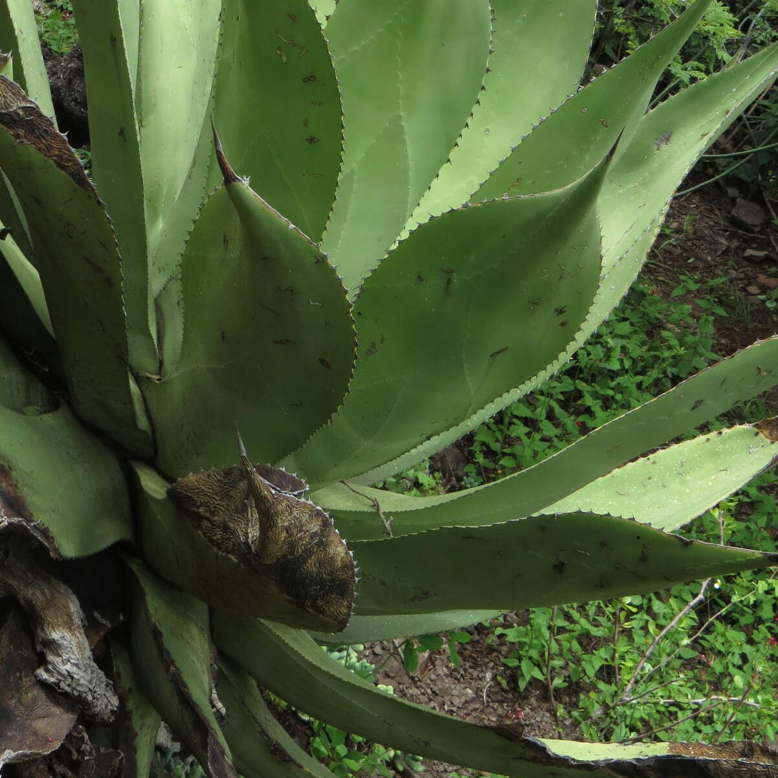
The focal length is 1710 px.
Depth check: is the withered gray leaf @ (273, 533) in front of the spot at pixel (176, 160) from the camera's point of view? Yes.
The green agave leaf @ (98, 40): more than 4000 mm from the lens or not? No.
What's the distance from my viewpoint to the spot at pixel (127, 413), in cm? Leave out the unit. 251.8
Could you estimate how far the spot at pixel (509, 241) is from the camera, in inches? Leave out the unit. 84.7
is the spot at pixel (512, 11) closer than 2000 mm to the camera No.
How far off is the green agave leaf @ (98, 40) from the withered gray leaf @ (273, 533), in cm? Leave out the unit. 71.3
